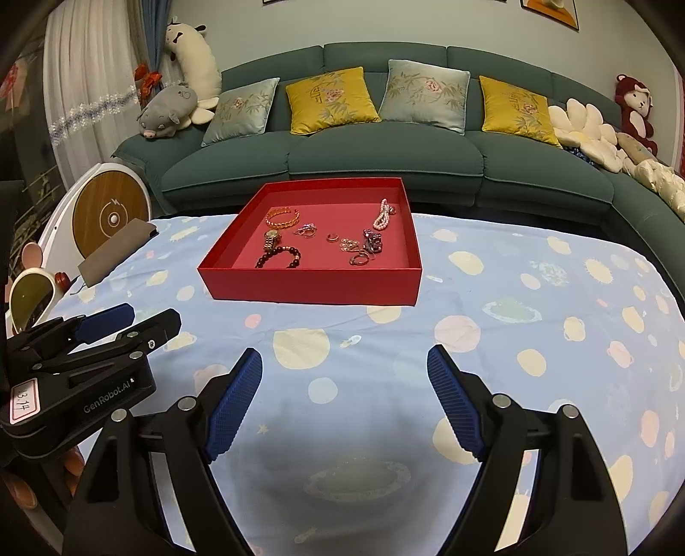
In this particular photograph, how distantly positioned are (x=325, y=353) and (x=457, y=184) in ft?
2.698

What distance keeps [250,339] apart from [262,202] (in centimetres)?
27.0

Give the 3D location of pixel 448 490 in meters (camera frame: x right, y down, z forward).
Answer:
(0.075, 0.152, 0.130)

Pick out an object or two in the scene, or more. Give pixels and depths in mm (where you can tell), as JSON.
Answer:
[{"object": "shallow red tray", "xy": [308, 288], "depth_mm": 266}, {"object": "dark bead bracelet", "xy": [278, 257]}, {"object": "small mirror", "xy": [31, 294]}, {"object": "gold bangle", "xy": [282, 217]}, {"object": "pearl strand", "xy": [382, 218]}]

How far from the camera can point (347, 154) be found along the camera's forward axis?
850mm

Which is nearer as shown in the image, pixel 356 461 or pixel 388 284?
pixel 356 461

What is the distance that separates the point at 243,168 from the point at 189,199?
35.1cm

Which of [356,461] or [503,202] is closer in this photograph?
[356,461]

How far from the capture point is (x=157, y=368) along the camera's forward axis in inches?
8.79

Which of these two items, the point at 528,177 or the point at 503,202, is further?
the point at 503,202

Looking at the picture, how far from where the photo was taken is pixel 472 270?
0.300 meters

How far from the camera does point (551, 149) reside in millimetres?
773

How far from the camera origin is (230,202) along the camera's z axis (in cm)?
104.4

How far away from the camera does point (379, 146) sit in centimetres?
84.2

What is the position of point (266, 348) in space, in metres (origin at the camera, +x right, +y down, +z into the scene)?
(-0.074, 0.069, 0.241)

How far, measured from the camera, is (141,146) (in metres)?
0.921

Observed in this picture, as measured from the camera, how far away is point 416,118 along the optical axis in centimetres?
103.0

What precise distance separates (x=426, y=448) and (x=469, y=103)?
4.695ft
